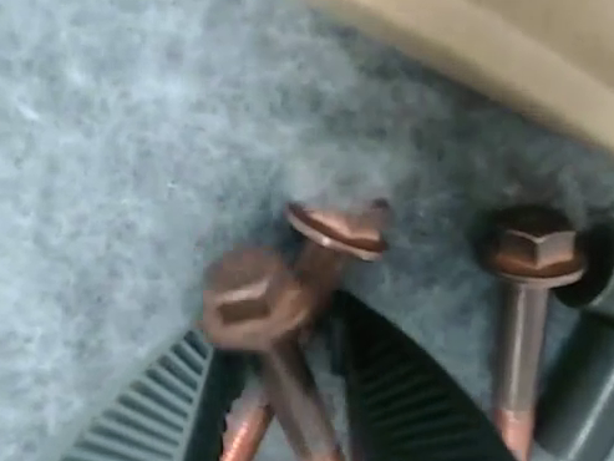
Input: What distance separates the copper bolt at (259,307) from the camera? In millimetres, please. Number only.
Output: 100
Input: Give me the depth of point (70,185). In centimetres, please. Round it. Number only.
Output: 10
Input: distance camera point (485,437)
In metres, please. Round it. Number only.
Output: 0.08
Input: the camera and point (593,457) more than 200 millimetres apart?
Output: no
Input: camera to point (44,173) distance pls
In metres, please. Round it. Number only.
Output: 0.10
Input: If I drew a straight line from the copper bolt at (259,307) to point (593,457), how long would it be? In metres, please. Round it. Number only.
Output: 0.08
